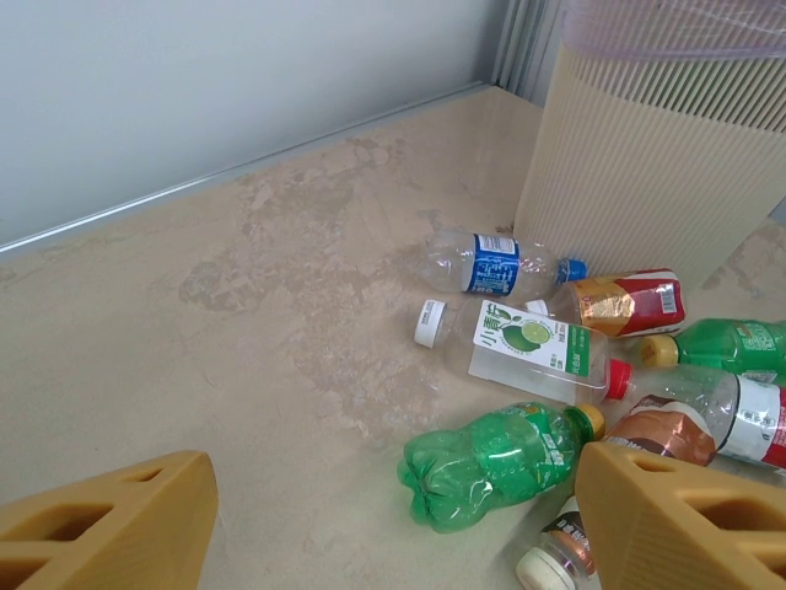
In the camera view, which way is the bin at [639, 160] from the bottles at [491, 461]: left or right?
right
If the camera-carrying gripper advances 0.08 meters, do the fingertips stop short of the point even with the bottles at [491, 461]?
Yes.
which way does the bin at [639, 160] move in the image to get to the bottles at [491, 461], up or down?
down
